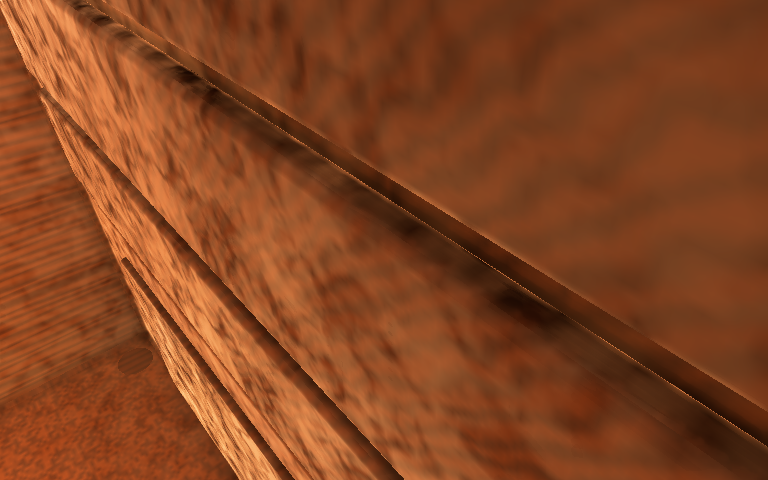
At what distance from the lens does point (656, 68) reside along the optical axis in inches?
3.74

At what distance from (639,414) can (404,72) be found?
0.343ft

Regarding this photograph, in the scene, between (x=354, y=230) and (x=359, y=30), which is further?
(x=354, y=230)

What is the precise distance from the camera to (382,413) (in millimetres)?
267

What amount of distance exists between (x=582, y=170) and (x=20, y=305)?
1121 mm

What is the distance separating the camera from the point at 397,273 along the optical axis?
19.6 centimetres

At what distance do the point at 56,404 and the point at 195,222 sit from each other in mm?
901

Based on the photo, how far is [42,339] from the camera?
1051mm

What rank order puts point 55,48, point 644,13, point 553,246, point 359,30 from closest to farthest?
point 644,13 → point 553,246 → point 359,30 → point 55,48

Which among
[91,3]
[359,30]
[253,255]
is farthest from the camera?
[91,3]

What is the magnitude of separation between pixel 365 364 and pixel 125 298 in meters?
1.011

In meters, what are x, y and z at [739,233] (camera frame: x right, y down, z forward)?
(0.061, -0.001, 0.096)

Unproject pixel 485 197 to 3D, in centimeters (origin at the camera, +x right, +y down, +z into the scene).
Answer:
(2.6, -1.1, 14.3)

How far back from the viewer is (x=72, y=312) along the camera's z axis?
3.495 feet

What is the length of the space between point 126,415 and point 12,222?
39.9cm

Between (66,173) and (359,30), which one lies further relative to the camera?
(66,173)

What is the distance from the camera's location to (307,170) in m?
0.227

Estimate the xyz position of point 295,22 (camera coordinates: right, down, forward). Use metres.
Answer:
(-0.028, -0.069, 0.177)

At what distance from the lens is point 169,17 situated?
259mm

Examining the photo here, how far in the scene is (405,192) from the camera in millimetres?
207

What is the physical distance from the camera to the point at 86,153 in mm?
640

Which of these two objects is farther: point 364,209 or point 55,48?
point 55,48

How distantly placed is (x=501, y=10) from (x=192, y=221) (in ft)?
1.055
